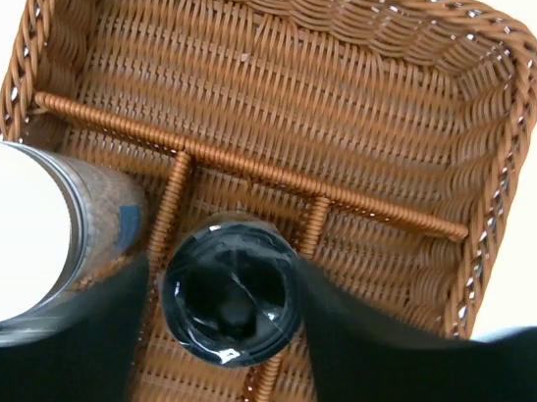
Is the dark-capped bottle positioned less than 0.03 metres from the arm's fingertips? Yep
